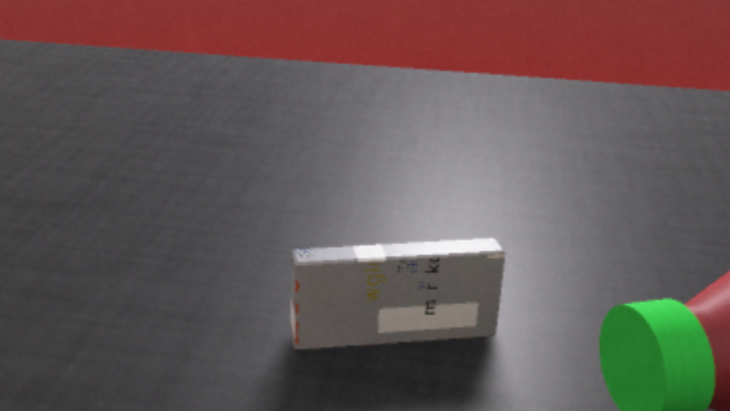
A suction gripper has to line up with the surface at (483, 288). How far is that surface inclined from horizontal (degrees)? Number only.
90

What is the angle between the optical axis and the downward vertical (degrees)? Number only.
65

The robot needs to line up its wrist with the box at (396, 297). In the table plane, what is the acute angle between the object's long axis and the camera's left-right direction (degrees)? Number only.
12

